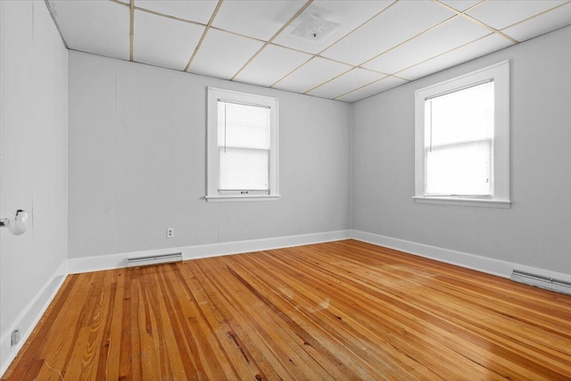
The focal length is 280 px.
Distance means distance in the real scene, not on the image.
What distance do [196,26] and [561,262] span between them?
441cm

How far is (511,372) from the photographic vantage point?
5.15 feet

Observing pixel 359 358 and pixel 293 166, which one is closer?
pixel 359 358

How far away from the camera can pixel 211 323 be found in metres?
2.11

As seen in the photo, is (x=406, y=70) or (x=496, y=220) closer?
(x=496, y=220)

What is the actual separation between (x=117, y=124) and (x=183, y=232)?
65.0 inches

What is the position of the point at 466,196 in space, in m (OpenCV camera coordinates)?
(2.39, 0.08, 3.70)

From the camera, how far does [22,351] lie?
1.75m

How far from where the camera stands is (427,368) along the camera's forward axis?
1.59 m

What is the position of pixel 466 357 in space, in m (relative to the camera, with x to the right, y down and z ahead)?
(1.10, 1.02, 1.71)

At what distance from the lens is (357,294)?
2686 millimetres

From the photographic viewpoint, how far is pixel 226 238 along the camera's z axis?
4.30 metres

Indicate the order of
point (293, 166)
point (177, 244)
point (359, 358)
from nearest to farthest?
point (359, 358), point (177, 244), point (293, 166)

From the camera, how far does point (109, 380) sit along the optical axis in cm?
149

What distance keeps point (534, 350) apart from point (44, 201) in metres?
3.82

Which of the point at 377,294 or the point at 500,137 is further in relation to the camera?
the point at 500,137

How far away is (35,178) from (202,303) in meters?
1.65

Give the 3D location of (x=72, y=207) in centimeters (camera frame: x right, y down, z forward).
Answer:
(-254, 20, 334)

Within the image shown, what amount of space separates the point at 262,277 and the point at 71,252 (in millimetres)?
2298

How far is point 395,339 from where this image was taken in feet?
6.22

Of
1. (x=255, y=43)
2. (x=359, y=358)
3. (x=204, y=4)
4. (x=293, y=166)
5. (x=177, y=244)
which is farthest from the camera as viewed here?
(x=293, y=166)

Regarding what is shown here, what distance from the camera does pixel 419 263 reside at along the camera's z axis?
3.77 m

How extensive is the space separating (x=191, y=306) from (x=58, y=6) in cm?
291
